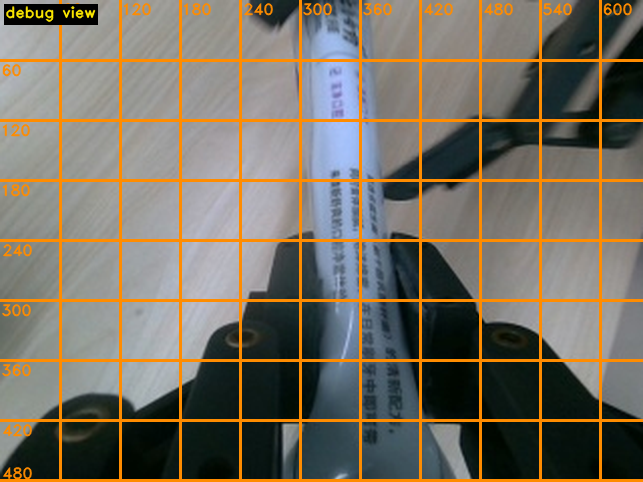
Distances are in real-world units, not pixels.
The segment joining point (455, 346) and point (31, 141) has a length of 0.247 metres.
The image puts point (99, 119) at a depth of 0.238 metres.
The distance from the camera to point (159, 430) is 0.063 metres.
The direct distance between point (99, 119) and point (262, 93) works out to 0.093 metres.
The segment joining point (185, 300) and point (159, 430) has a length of 0.162 metres.
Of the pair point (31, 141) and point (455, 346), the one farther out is point (31, 141).
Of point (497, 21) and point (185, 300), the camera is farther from point (497, 21).
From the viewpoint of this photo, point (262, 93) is 0.260 metres away.
